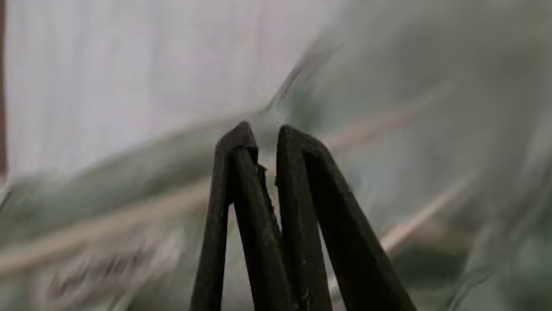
i need the depth for the point at column 32, row 62
(in centimetres) Answer in JSON.
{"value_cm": 66.0}

Can you tell if the point at column 73, row 4 is more than 31 cm away from the camera? Answer in JSON.
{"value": true}

Find the depth of the point at column 140, row 71. (in centimetres) Answer in JSON.
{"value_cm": 52.0}

the depth at the point at column 106, row 81 (centimetres)? Answer in JSON.
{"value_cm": 56.0}

please estimate depth for the point at column 202, row 16
(in centimetres) Answer in JSON.
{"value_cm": 46.0}

